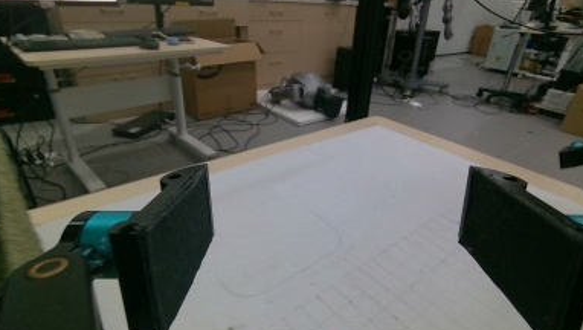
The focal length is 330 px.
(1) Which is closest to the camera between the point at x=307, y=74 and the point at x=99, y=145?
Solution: point at x=99, y=145
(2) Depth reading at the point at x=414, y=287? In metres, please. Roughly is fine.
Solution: 0.3
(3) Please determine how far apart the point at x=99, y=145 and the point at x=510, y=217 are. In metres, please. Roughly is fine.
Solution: 2.3
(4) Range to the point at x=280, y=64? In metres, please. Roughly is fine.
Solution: 3.1
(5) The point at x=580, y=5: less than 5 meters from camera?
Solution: Yes.
